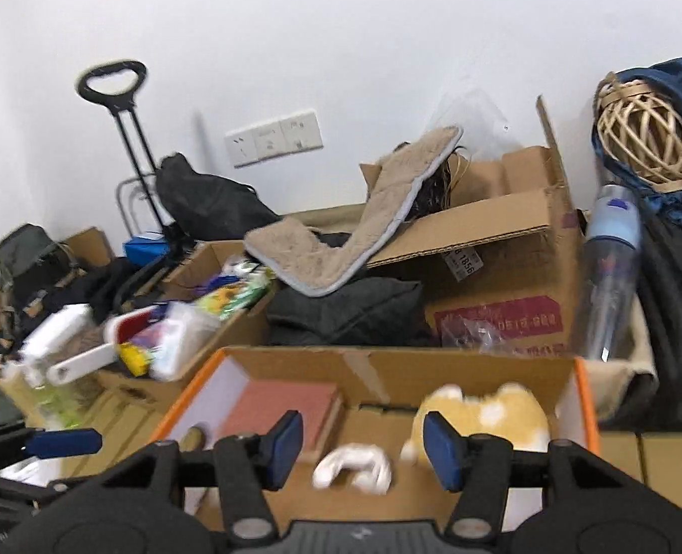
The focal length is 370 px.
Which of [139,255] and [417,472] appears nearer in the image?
[417,472]

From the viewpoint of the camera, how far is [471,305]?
42.7 cm

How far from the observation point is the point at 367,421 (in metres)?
0.322

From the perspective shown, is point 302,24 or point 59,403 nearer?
point 59,403

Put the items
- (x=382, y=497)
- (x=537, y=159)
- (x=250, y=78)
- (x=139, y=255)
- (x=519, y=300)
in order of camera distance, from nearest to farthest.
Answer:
(x=382, y=497)
(x=519, y=300)
(x=537, y=159)
(x=250, y=78)
(x=139, y=255)

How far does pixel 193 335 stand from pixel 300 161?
0.603 meters

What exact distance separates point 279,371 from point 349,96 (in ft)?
2.051

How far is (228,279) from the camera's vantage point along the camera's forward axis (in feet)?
1.919

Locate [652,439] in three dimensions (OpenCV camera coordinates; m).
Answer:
(0.262, 0.126, 0.210)

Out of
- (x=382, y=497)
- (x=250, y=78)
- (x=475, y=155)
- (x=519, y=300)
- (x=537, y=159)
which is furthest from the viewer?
(x=250, y=78)

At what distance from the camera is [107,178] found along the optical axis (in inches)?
42.75

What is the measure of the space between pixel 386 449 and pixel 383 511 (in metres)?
0.060

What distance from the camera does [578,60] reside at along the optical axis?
51.8 centimetres

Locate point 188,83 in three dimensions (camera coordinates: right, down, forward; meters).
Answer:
(-0.400, -0.521, 0.833)

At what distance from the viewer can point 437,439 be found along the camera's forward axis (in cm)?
10.6

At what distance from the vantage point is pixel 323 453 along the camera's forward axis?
28.8 centimetres

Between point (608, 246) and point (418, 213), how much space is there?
0.230 metres

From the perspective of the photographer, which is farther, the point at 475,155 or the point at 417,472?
the point at 475,155

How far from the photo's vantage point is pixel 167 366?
0.347 metres

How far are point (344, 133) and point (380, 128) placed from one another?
8.3 cm

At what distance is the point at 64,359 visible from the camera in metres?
0.426

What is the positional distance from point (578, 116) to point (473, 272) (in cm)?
46.7

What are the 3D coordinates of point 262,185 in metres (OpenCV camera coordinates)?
(-0.202, -0.237, 0.930)
